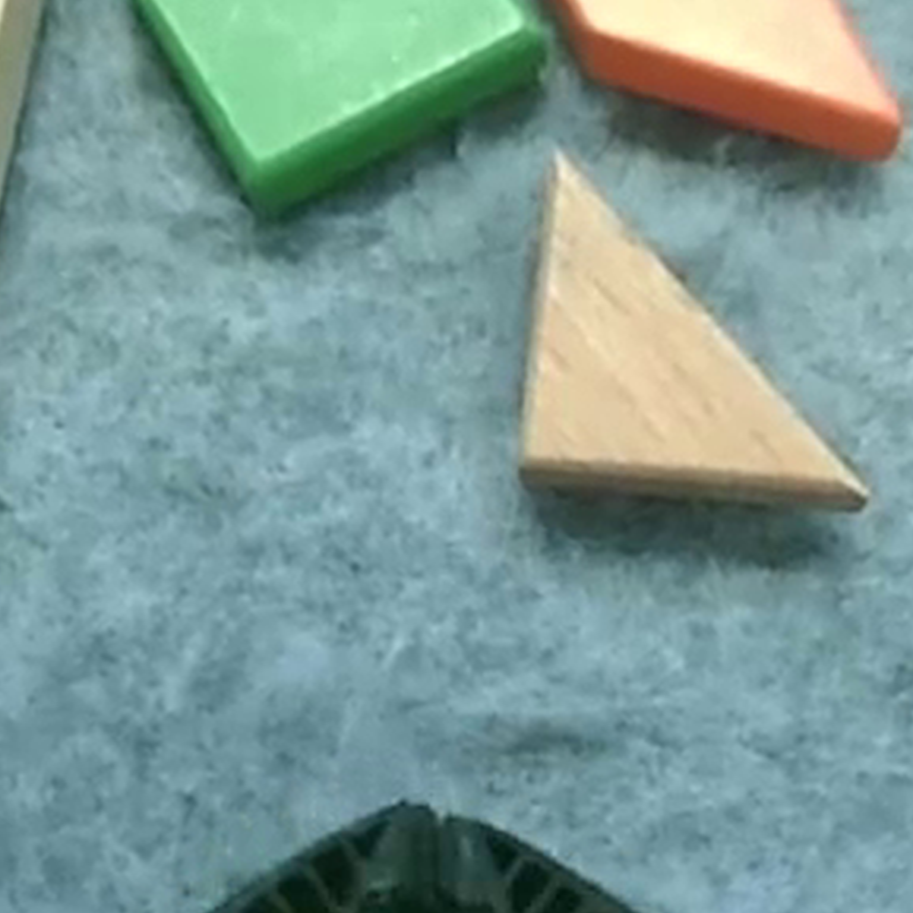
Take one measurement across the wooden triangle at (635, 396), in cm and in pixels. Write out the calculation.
Real size ≈ 2.5 cm
Edges: (539, 484), (717, 323)
Size in pixels = sqrt((717 - 539)^2 + (484 - 323)^2) = 240 px
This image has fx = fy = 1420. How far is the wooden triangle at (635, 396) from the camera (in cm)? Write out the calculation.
Distance from the camera = focal length * real size / size in pixels = 1420 * 2.5 / 240 = 14.8 cm
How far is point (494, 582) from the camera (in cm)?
15.0
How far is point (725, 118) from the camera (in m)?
0.16
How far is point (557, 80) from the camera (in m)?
0.16
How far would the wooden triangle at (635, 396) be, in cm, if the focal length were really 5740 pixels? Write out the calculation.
Distance from the camera = focal length * real size / size in pixels = 5740 * 2.5 / 240 = 59.8 cm
